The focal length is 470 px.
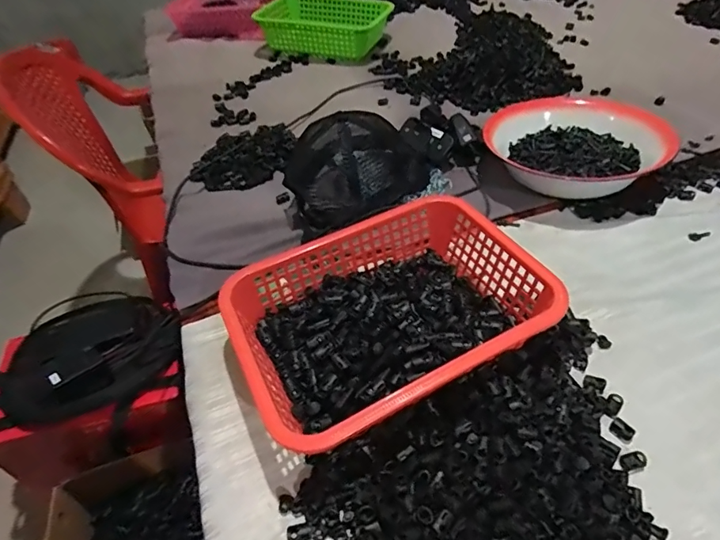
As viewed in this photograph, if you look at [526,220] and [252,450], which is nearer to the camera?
[252,450]

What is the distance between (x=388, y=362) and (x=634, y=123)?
1.681 ft

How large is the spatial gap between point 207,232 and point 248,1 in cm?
93.4

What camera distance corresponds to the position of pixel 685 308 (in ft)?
1.741

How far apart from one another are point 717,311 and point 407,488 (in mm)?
413

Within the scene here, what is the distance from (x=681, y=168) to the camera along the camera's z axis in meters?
0.704

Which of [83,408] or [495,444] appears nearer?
[495,444]

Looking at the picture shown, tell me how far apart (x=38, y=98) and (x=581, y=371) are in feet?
3.467

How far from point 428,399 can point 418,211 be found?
224 mm

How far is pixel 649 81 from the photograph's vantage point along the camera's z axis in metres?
0.937

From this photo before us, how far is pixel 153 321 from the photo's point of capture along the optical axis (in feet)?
2.616

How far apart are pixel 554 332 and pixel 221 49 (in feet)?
3.183

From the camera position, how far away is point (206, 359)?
19.85 inches

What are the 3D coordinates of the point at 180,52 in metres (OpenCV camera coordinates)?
(-0.409, -0.496, 1.067)

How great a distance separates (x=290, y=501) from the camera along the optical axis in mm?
402

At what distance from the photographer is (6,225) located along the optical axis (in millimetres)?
1262

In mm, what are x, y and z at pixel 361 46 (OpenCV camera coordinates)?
(4, -497, 1039)

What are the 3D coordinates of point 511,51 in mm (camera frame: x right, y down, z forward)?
(298, -430, 920)

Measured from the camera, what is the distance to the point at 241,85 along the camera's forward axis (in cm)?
99.0

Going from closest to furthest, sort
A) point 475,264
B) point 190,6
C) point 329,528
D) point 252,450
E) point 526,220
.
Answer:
point 329,528
point 252,450
point 475,264
point 526,220
point 190,6

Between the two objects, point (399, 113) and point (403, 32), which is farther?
point (403, 32)

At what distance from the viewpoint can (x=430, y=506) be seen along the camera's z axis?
0.367m

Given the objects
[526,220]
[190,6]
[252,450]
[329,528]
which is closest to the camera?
[329,528]
